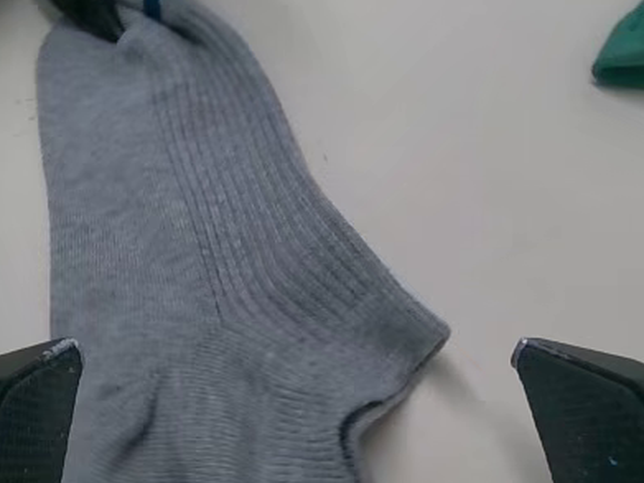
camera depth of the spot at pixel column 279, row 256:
16.0 cm.
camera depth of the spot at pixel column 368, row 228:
16.7 cm.
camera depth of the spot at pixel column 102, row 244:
16.3 cm.
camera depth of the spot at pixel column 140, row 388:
13.5 cm.
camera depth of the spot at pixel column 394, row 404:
13.5 cm.
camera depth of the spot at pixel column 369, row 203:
17.3 cm.
